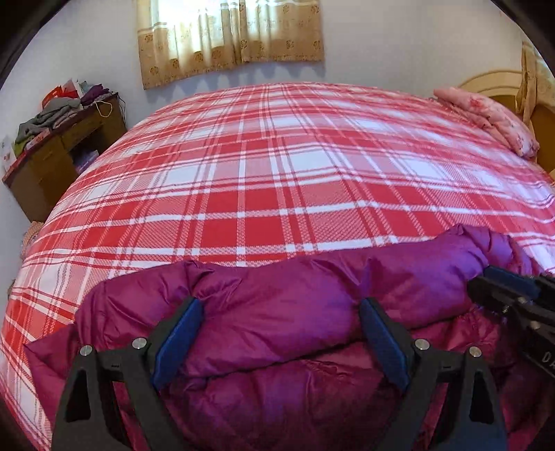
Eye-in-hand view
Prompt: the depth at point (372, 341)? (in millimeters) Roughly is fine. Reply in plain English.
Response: The camera is 84 mm from point (372, 341).

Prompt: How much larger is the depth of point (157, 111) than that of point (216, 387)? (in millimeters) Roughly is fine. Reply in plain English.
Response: That's about 572 mm.

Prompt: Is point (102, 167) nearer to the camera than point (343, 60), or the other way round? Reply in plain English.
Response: Should be point (102, 167).

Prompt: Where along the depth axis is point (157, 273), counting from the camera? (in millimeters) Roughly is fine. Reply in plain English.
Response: About 117 mm from the camera.

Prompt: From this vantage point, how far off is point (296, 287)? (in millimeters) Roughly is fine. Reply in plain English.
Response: Somewhere near 104 mm.

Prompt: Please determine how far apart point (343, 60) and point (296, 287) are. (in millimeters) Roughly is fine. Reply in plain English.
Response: Roughly 1946 mm.

